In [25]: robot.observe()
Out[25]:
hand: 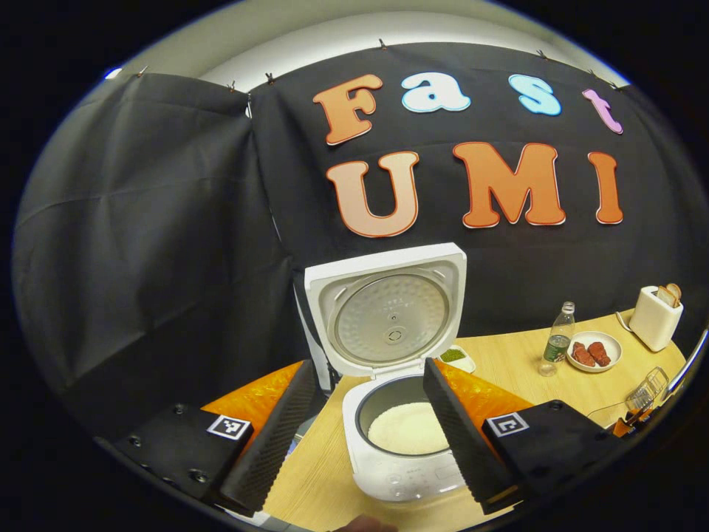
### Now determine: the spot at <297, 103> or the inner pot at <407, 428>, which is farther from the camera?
The spot at <297, 103>.

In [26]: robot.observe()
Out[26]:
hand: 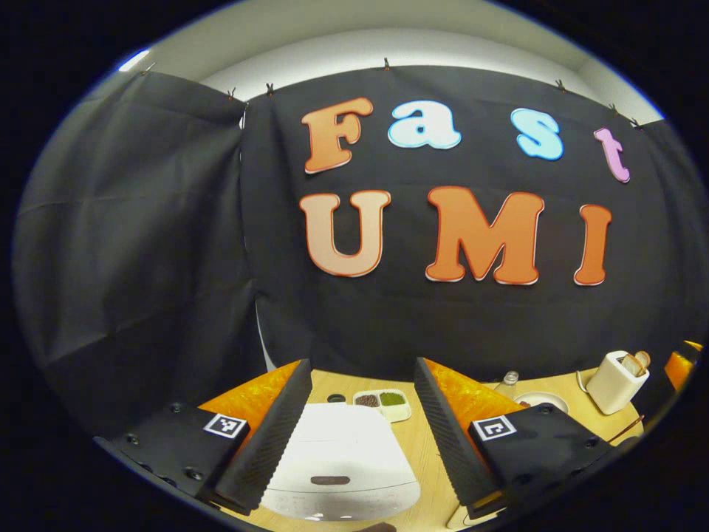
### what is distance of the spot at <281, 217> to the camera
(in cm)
Around 91.2 centimetres.

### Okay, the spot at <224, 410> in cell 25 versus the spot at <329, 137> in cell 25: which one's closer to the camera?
The spot at <224, 410> in cell 25.

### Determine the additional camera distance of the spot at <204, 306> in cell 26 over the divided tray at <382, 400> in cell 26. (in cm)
Around 13.3 centimetres.

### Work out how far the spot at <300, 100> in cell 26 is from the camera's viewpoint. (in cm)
Around 76.9 centimetres.

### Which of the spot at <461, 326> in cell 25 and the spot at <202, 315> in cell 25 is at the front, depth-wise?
The spot at <202, 315> in cell 25.

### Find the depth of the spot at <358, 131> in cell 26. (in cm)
Around 69.3 centimetres.

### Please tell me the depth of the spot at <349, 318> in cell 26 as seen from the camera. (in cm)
Around 83.8 centimetres.

